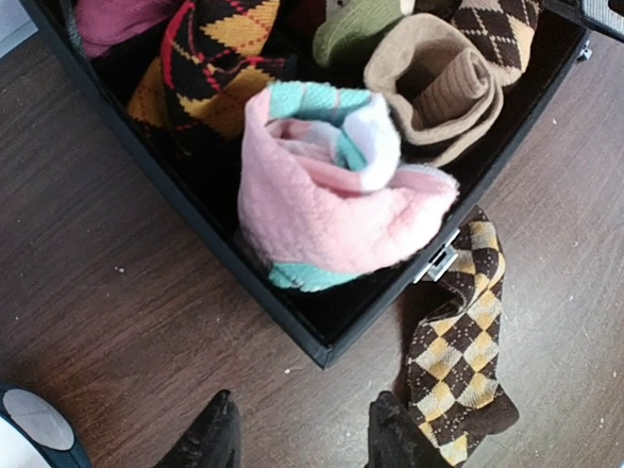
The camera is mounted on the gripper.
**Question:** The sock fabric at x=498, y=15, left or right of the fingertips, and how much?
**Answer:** Right 0.119 metres

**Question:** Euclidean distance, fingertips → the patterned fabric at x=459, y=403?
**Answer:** 0.164 metres

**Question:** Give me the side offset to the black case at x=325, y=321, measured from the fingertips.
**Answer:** Right 0.008 metres

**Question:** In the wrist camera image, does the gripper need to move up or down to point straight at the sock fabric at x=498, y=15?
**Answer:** Up

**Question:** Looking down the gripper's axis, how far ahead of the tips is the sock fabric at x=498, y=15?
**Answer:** 0.147 metres

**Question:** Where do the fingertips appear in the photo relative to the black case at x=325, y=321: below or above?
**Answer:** Below

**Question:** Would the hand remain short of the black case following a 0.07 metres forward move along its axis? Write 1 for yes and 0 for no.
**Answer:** 0

